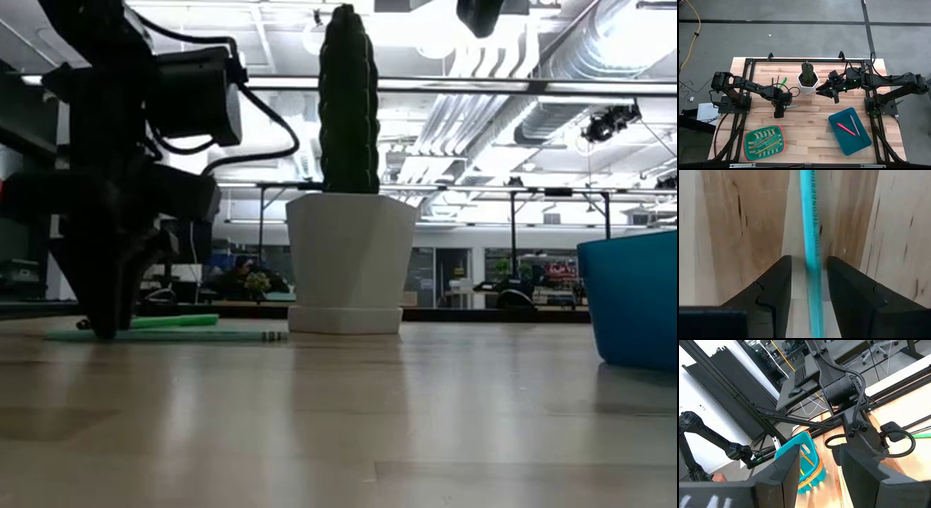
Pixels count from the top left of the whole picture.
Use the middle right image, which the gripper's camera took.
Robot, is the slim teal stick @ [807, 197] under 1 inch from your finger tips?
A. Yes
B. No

B

